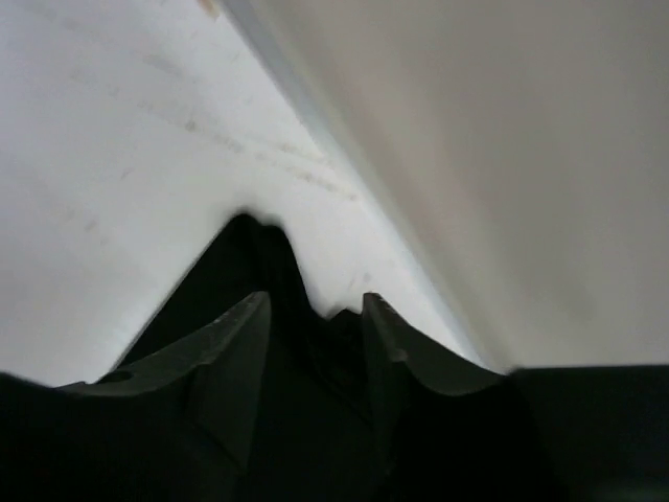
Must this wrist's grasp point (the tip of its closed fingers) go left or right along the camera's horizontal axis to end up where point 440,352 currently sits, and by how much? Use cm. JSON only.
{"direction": "right", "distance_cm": 2.9}

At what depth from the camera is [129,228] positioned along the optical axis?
23.1 cm

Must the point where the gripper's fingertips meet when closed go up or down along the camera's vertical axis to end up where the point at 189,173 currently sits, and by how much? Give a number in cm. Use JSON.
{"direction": "up", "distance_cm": 7.0}

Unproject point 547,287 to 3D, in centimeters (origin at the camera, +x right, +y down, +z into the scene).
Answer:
(20.0, 2.7, 36.8)

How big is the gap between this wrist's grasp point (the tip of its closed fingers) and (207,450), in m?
0.084

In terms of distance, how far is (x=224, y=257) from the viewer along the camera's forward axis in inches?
10.48

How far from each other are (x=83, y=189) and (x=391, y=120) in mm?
228

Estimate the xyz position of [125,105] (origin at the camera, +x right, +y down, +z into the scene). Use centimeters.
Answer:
(-11.7, -8.9, 23.6)

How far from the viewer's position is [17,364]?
0.193 meters

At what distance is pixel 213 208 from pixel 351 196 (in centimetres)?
13.2

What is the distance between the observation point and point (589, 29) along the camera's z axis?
0.220 m

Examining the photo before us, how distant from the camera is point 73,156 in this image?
0.216m

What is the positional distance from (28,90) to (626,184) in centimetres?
35.7

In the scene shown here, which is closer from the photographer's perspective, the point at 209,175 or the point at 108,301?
the point at 108,301

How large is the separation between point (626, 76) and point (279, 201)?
225 millimetres

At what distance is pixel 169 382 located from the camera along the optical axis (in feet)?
0.223

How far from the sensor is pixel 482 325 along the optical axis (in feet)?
1.498

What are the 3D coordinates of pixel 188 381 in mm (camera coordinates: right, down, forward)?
(-24, 21, 70)

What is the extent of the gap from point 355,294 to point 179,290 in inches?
6.06

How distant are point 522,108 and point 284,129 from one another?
16.8 cm

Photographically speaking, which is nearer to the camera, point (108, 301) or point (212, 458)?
point (212, 458)

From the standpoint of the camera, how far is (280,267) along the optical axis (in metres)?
0.294

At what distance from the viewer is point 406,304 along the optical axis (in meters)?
0.394

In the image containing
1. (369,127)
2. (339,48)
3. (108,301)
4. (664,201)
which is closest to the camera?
(108,301)

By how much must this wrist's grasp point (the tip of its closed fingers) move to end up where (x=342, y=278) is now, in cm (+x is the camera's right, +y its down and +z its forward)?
(1.8, 0.2, 19.0)

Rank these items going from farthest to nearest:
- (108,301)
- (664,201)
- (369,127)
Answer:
(369,127), (664,201), (108,301)
